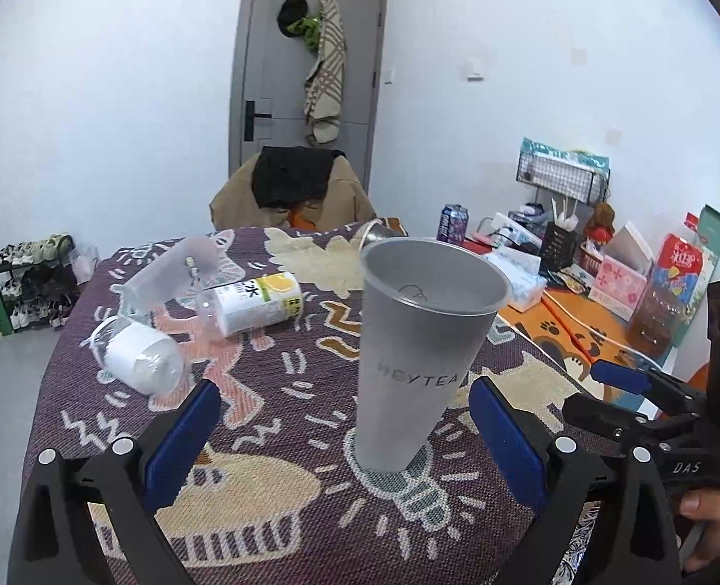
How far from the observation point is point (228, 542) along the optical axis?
162 mm

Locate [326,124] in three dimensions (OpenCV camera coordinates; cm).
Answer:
(-17.5, -93.9, 156.3)

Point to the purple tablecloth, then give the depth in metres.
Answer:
(293, 527), 0.186 metres

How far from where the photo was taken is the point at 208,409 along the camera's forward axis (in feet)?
0.311

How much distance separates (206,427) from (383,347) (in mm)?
97

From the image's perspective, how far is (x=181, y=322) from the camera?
37.9 centimetres

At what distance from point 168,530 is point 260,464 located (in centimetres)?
10.5

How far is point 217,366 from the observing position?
0.323 m

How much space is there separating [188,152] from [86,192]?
665mm

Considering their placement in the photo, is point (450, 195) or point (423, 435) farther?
point (450, 195)

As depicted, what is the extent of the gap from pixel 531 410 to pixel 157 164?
187.2 centimetres

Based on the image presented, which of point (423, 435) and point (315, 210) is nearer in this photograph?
point (423, 435)

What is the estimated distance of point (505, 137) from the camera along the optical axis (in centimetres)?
100.2

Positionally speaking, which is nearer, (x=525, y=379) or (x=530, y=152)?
(x=525, y=379)

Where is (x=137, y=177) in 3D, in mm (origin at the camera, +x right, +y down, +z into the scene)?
(-1218, -643, 1321)

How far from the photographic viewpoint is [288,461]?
238 millimetres

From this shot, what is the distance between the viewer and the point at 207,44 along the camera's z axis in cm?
112.5

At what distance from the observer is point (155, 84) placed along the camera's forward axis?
1.113m

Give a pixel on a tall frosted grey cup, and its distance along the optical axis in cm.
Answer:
(420, 354), 15.1 cm
